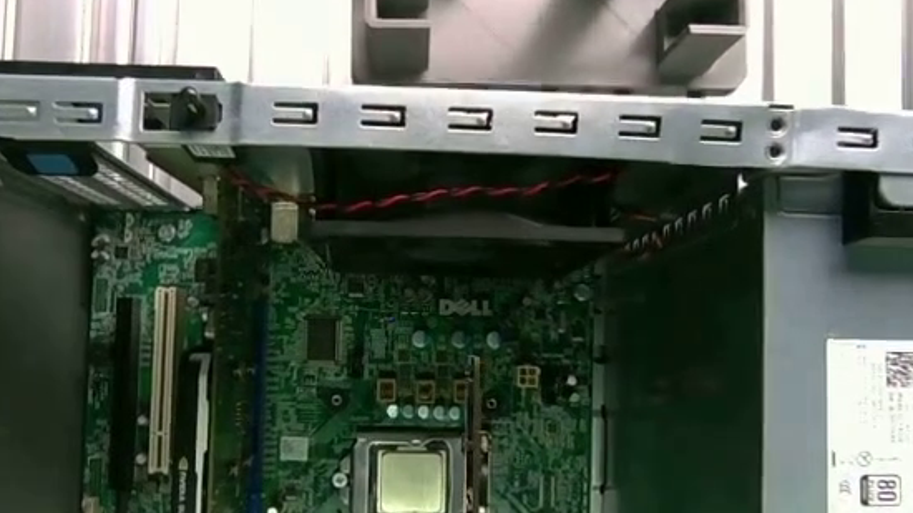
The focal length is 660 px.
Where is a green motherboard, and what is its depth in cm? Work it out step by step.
Position in the image: (299, 462)
Endpoints: (86, 447), (591, 450)
Span in pixels = √((591 - 86)² + (450 - 447)²) = 505 px
True span ≈ 24.3 cm
Depth = focal length × true span / span in pixels = 660 × 24.3 / 505 = 31.8 cm
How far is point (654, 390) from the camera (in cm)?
26.5
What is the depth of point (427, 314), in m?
0.32
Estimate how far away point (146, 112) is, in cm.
16.4
